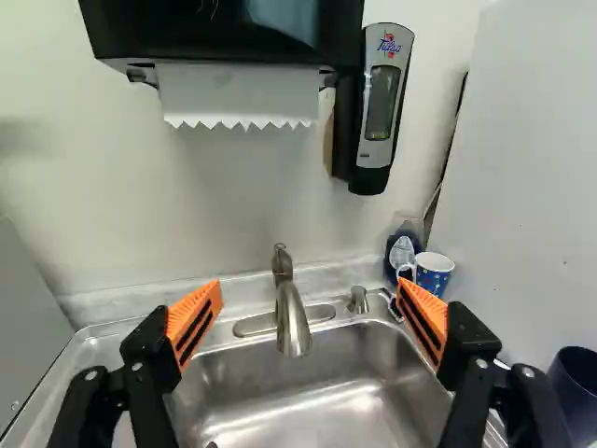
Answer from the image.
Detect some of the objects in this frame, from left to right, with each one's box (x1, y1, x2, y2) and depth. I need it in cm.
stainless steel sink: [0, 290, 451, 448], 60.0 cm
black paper towel dispenser: [79, 0, 364, 86], 21.2 cm
white paper towel: [156, 63, 321, 130], 26.9 cm
metal faucet: [271, 243, 312, 357], 30.7 cm
blue patterned mug: [397, 252, 455, 298], 52.1 cm

